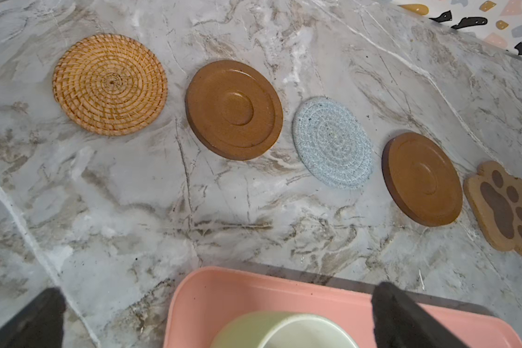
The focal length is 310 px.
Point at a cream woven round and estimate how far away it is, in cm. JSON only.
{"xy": [111, 88], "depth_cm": 30.7}
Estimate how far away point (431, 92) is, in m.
0.466
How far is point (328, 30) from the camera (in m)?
0.450
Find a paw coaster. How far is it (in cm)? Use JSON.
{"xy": [511, 226], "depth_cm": 40.0}
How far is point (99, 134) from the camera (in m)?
0.291
